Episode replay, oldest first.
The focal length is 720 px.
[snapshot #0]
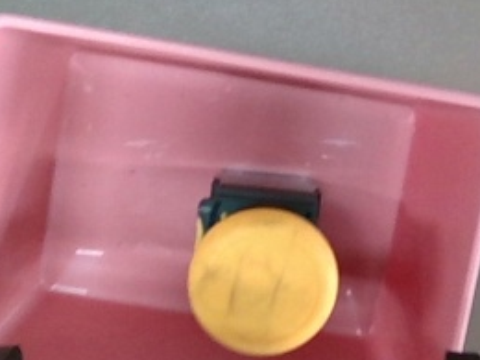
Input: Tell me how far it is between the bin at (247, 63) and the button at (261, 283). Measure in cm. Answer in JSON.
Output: {"answer_cm": 5.7}
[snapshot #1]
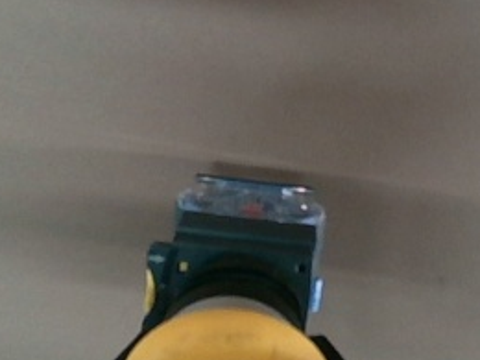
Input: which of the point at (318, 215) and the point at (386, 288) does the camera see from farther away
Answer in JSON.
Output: {"answer": "point at (386, 288)"}
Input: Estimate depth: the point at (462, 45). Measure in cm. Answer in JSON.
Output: {"answer_cm": 18.0}
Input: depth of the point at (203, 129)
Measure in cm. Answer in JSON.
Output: {"answer_cm": 20.1}
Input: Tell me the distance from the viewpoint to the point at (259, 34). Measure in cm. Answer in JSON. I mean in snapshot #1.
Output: {"answer_cm": 18.7}
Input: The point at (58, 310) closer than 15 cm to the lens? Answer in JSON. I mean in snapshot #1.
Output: {"answer": false}
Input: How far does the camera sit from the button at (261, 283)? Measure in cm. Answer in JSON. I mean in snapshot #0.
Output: {"answer_cm": 18.7}
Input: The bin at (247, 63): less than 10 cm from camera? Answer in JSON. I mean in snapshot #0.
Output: {"answer": false}
